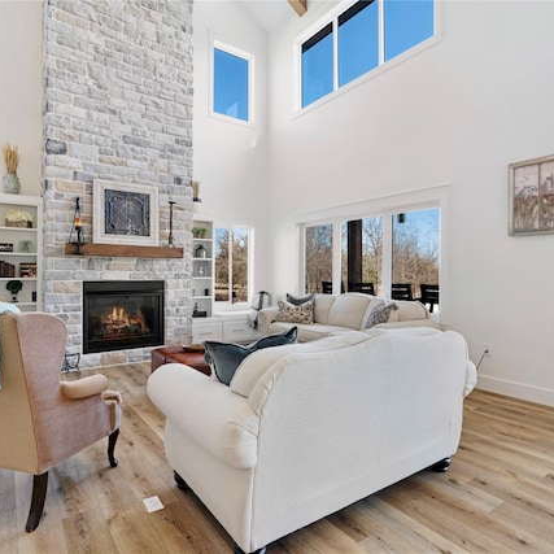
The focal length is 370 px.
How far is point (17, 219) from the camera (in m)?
4.832
